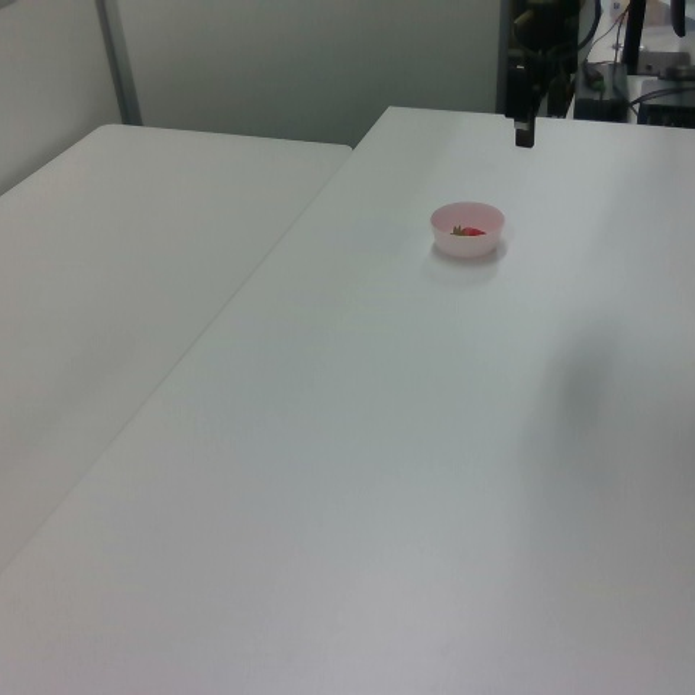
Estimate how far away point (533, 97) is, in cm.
101.3
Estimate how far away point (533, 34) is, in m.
0.98
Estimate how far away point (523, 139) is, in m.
1.04
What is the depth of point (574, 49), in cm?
106.3
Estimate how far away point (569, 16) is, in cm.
96.5
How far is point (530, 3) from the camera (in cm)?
98.0
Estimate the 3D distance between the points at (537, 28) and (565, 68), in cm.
9.2
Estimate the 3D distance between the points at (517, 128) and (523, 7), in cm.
13.3
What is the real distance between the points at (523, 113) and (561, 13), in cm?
11.1
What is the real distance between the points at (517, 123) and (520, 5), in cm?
13.0
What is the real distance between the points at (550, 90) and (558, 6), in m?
0.15
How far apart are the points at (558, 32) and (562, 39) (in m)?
0.01
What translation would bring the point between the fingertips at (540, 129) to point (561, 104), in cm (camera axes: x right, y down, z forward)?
2.9, -3.4, 1.5
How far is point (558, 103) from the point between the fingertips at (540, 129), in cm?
4.7
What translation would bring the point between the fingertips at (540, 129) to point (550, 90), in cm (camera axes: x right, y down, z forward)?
1.5, -5.1, 1.1
